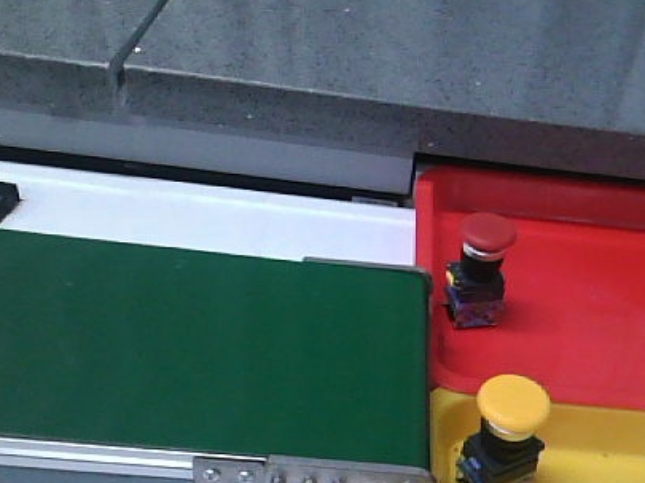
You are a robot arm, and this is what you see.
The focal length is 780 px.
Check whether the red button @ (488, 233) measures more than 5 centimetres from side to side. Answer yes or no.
no
